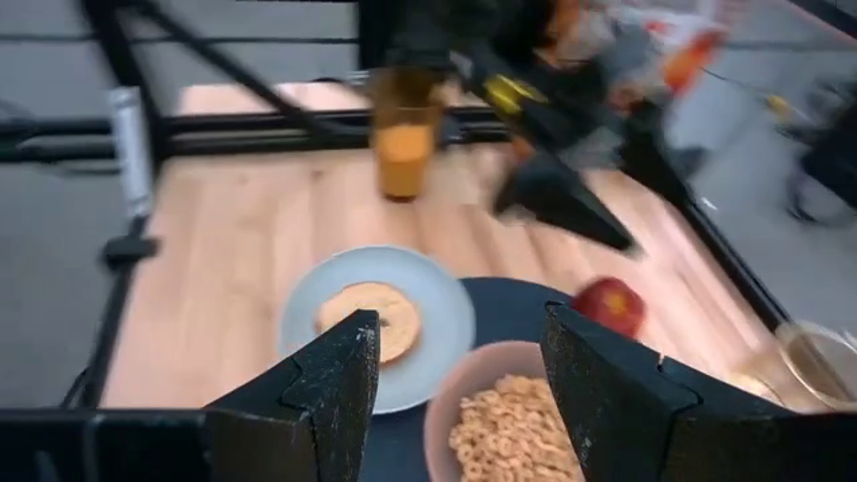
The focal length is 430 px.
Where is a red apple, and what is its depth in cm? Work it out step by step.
Location: (608, 301)
Endpoints: (584, 288), (643, 318)
Span in pixels = √((643 - 584)² + (318 - 288)²) = 66 px
Real span ≈ 6.2 cm
Distance = focal length × real span / span in pixels = 430 × 6.2 / 66 = 40.4 cm
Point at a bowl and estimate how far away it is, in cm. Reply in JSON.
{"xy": [501, 359], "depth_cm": 40.3}
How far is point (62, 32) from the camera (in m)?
2.295
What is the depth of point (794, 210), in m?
1.958
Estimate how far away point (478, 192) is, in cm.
61.8
